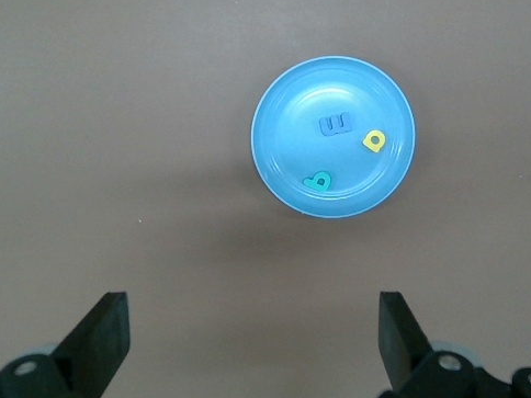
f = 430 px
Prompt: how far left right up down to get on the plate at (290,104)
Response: 2.0 cm right, 7.5 cm up

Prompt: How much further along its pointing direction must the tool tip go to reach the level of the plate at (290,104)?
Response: ~36.8 cm

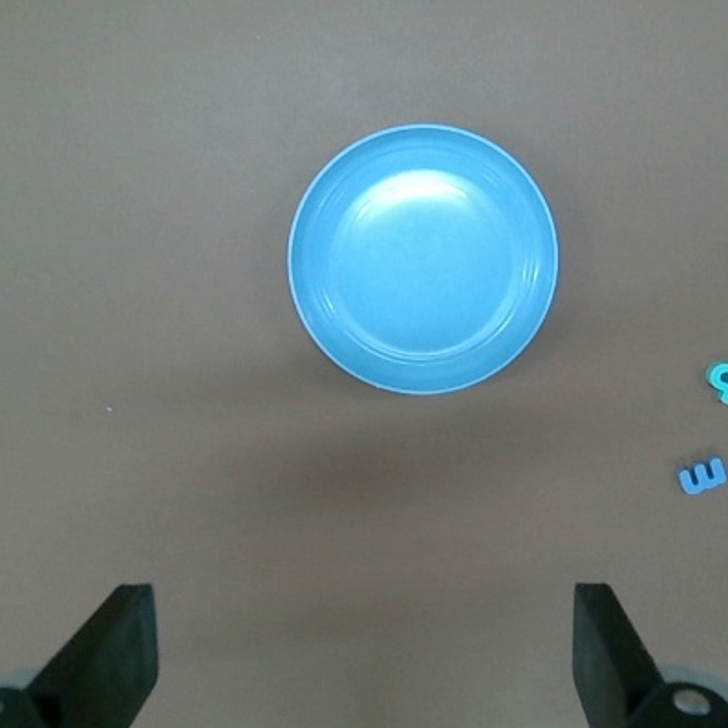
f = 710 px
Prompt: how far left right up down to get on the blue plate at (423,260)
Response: 1.8 cm right, 8.3 cm up

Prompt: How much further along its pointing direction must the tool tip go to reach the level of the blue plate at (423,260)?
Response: ~38.1 cm

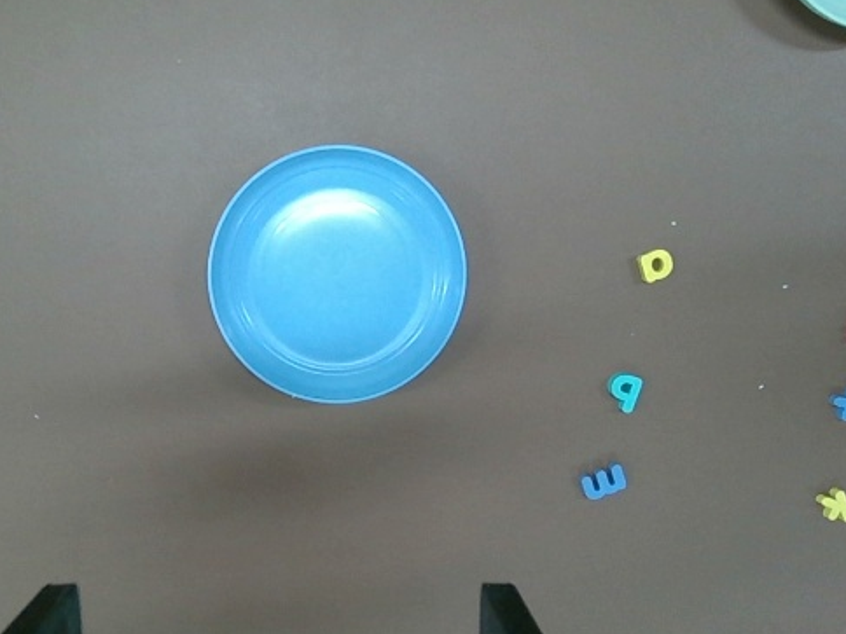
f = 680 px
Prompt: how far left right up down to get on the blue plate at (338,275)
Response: 2.0 cm right, 8.3 cm up

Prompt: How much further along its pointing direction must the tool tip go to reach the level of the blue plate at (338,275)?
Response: ~38.0 cm

